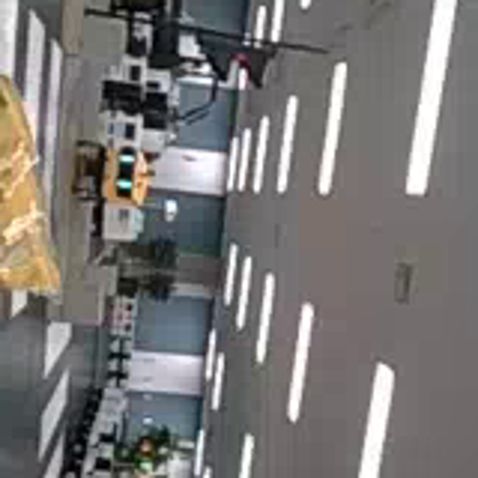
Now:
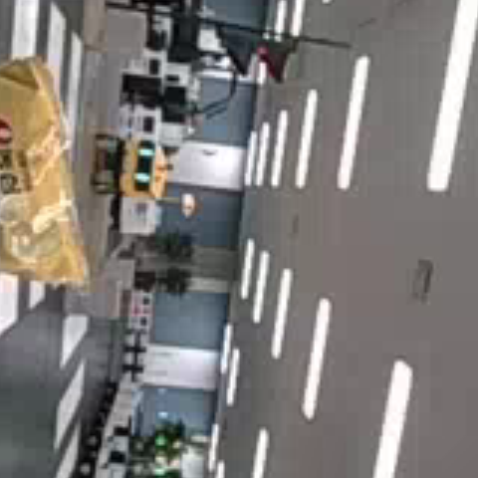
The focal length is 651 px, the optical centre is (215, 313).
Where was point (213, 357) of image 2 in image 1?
[198, 362]
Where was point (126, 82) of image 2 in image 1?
[107, 88]
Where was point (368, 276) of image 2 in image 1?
[350, 279]
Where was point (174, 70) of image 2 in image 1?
[155, 76]
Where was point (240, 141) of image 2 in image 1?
[221, 147]
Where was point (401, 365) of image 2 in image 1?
[384, 369]
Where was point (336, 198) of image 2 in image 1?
[316, 203]
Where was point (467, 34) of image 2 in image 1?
[442, 40]
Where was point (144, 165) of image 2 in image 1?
[126, 172]
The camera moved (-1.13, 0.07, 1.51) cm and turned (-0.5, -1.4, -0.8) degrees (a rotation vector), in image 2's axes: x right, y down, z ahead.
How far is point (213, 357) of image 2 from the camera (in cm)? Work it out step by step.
Match in image 1: (198, 362)
Lens distortion: small
Without the rotation = (198, 362) rotated by (0.5, 1.4, 0.8) degrees = (213, 356)
Parallax in y = 356 − 357 = -1 px, too small to triangulate
Depth ≈ 1281.5 cm
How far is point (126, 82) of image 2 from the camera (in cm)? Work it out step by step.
Match in image 1: (107, 88)
Lens distortion: small
Without the rotation = (107, 88) rotated by (0.5, 1.4, 0.8) degrees = (126, 81)
Parallax in y = 81 − 82 = -1 px, too small to triangulate
Depth ≈ 855.4 cm
